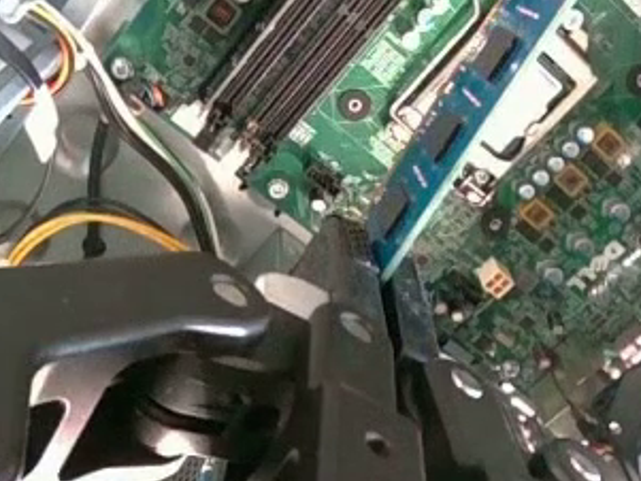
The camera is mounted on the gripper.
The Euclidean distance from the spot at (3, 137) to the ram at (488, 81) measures 0.22 m.
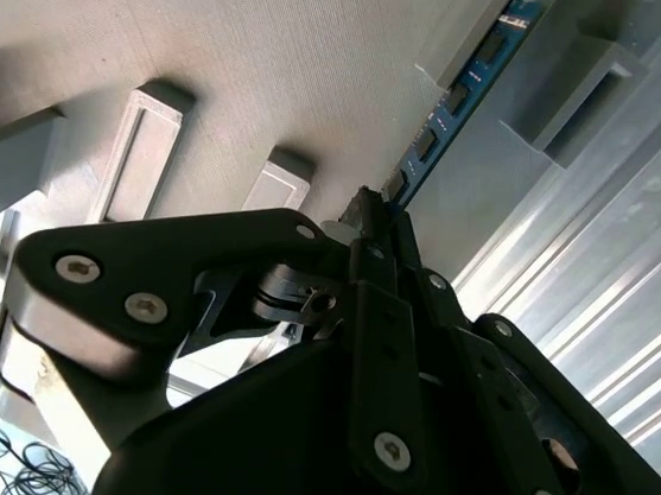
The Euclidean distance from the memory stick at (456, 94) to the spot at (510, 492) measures 0.11 m.
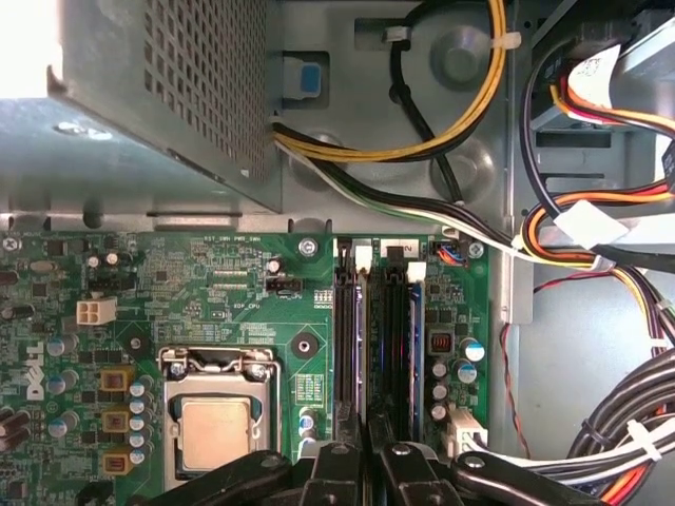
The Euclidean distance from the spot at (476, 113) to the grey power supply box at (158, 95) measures 0.11 m.
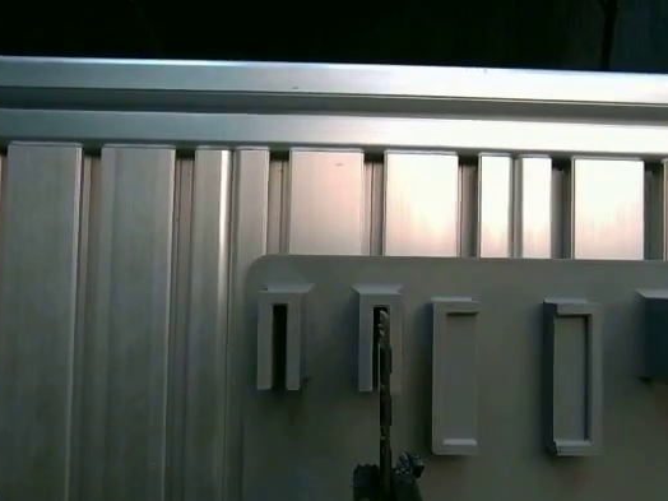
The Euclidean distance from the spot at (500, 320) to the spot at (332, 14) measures 1.01 m.
